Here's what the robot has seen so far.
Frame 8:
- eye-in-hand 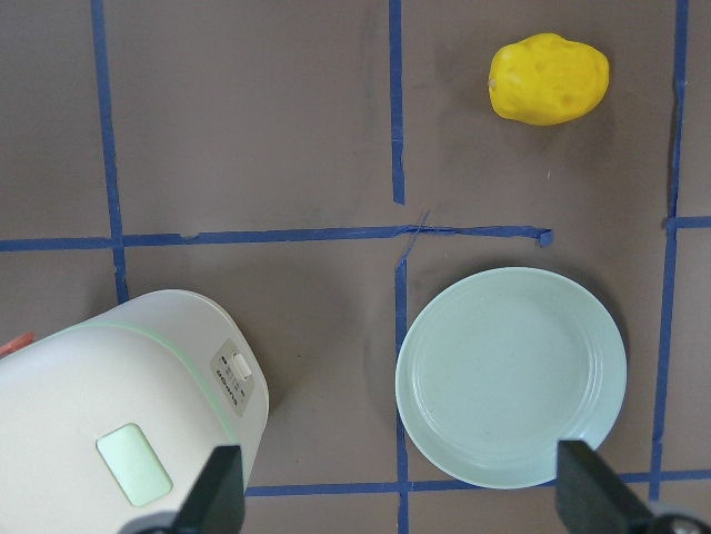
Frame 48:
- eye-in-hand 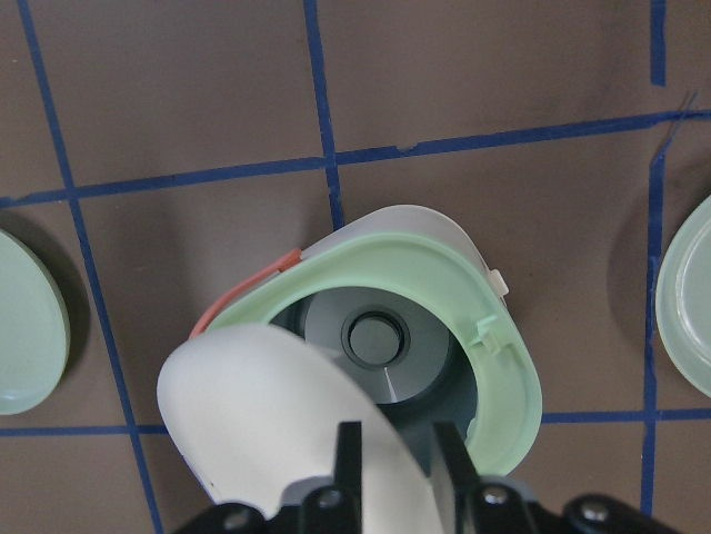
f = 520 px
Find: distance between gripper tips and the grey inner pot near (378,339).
8.7 inches
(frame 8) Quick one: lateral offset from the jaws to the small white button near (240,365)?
4.0 inches left
